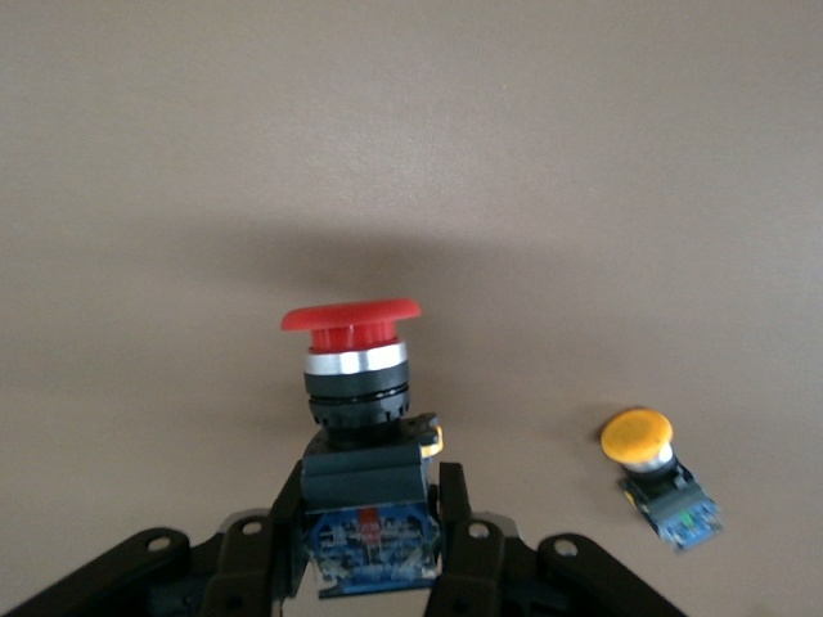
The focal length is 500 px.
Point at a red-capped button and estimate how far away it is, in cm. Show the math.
Location: (355, 327)
Edges: (350, 304), (354, 350)
Apparent size = √((354 - 350)² + (350 - 304)²) = 46 px
Actual size ≈ 1.3 cm
Depth = focal length × actual size / apparent size = 500 × 1.3 / 46 = 14.1 cm
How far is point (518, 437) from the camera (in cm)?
29.8
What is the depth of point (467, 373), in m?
0.288
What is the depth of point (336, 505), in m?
0.134
